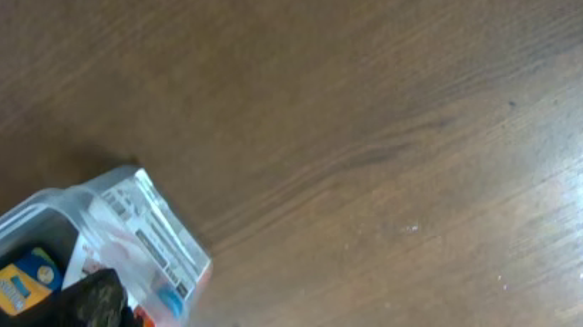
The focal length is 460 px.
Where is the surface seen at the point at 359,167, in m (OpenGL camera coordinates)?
(0.052, -0.002, -0.348)

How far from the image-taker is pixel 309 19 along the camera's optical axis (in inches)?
12.68

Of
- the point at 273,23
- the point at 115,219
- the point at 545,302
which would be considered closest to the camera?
the point at 115,219

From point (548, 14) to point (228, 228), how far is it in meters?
0.287

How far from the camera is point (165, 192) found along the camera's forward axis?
383 mm

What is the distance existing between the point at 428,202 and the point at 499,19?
143mm

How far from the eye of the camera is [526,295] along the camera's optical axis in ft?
1.162

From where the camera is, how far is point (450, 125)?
12.81 inches

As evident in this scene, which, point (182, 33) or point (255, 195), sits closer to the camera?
point (182, 33)

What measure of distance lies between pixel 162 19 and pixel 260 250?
0.636 feet

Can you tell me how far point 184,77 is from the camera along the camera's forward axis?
1.156ft

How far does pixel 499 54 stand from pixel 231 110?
0.200m

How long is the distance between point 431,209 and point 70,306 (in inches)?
11.85

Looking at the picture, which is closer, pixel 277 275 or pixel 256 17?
pixel 256 17

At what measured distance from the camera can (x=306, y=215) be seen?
1.206 feet

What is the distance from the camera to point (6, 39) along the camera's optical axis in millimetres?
370

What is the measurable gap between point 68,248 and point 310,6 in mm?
278

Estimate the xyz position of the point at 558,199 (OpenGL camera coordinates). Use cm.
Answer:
(19.9, -2.8, -32.7)

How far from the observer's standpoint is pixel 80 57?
36.3cm

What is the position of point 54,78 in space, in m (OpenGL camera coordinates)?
(-0.180, 0.066, -0.372)

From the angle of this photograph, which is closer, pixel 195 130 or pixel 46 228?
pixel 195 130

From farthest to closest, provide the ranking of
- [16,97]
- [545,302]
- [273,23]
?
[16,97], [545,302], [273,23]

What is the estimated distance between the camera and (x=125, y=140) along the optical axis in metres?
0.377
